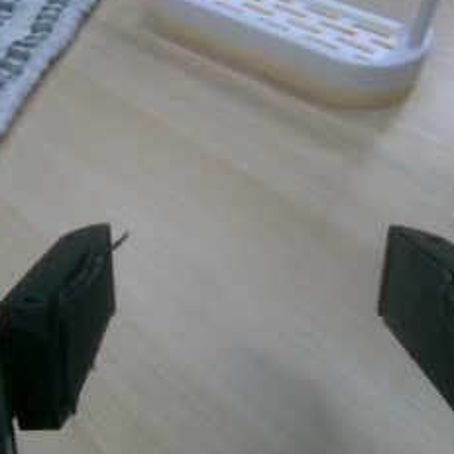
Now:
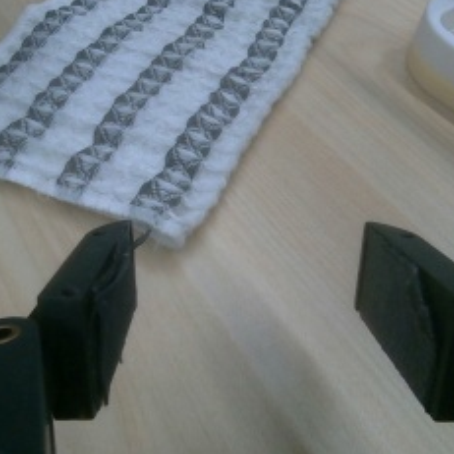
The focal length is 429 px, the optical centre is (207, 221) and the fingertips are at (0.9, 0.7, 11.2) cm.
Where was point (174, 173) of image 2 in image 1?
out of view
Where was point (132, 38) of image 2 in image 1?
out of view
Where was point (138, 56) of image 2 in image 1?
out of view
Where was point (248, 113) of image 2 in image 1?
[29, 69]
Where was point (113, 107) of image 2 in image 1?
out of view
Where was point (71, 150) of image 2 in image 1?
out of view
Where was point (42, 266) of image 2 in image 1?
out of view
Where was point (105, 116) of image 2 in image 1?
out of view
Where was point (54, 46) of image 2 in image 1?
out of view
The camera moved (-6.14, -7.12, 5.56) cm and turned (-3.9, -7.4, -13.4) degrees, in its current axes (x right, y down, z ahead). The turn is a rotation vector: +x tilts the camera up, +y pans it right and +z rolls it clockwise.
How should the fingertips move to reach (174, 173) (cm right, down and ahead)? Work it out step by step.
In image 1: out of view, so can't triangulate
Estimated depth ≈ 16.0 cm
Right of the camera = (x - centre x) × depth / focal length = (174 - 207) × 16.0 / 429 = -1.2 cm
Down from the camera = (y - centre y) × depth / focal length = (173 - 221) × 16.0 / 429 = -1.8 cm
From the fingertips = (right, down, depth) - fingertips = (-1.2, -1.8, 16.0) - (0.9, 0.7, 11.2) = (-2.1, -2.5, 4.8) cm
Between the fingers? no
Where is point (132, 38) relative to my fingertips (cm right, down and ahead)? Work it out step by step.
In image 1: out of view, so can't triangulate
Estimated depth ≈ 20.7 cm
Right of the camera = (x - centre x) × depth / focal length = (132 - 207) × 20.7 / 429 = -3.6 cm
Down from the camera = (y - centre y) × depth / focal length = (38 - 221) × 20.7 / 429 = -8.8 cm
From the fingertips = (right, down, depth) - fingertips = (-3.6, -8.8, 20.7) - (0.9, 0.7, 11.2) = (-4.5, -9.5, 9.5) cm
Between the fingers? no
